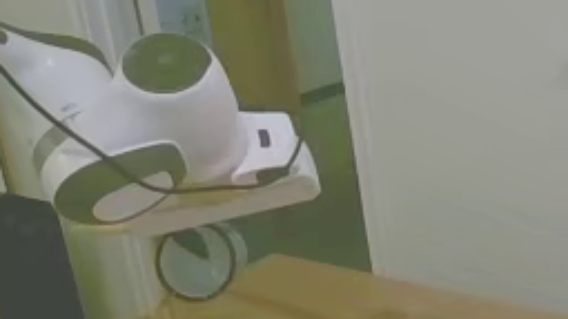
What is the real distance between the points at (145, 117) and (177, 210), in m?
0.196
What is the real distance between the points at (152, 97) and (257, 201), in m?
0.232
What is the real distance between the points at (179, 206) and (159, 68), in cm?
21.2
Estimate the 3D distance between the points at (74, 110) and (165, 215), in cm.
18.6
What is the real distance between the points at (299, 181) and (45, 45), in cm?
26.9
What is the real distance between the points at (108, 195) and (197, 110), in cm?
9.8
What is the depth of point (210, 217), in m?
0.899
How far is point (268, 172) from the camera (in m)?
0.827
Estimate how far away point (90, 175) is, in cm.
69.5
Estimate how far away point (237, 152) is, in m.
0.797
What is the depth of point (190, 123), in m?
0.718
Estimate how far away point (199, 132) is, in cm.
73.1
